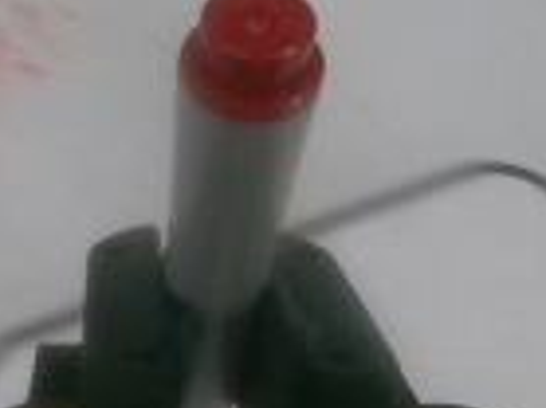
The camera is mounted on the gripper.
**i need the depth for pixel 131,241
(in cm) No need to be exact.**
10 cm

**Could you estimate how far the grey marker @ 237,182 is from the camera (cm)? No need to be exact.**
8 cm

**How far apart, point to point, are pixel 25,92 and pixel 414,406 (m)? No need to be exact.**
0.17 m

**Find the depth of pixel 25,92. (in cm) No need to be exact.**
22 cm

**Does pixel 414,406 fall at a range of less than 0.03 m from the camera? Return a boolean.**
False

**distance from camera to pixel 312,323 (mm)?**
84 mm

